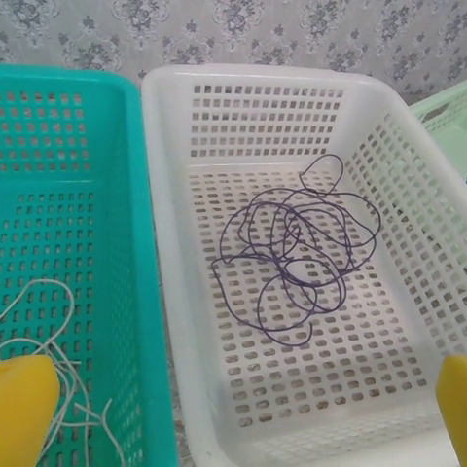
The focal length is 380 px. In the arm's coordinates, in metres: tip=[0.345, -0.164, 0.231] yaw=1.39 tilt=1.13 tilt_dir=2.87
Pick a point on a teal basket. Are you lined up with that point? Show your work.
Teal basket: pixel (42, 83)
Going straight down, the gripper lands at: (201, 452)
Error right in the image ≈ -0.152 m
Error up in the image ≈ 0.263 m
Image right, in the arm's axes = (cos(yaw), sin(yaw)) = (cos(1.39), sin(1.39)) = (0.180, 0.984)
Image up, in the arm's axes = (-sin(yaw), cos(yaw)) = (-0.984, 0.180)
Move = error right · image right + error up · image up = -0.152 · (0.180, 0.984) + 0.263 · (-0.984, 0.180) = (-0.286, -0.102) m
Goal = tip + move = (0.345, -0.164) + (-0.286, -0.102) = (0.059, -0.266) m
Length of the move = √((-0.286)² + (-0.102)²) = 0.304 m
Lined up (within 0.02 m)? 0.304 ≥ 0.02, so no
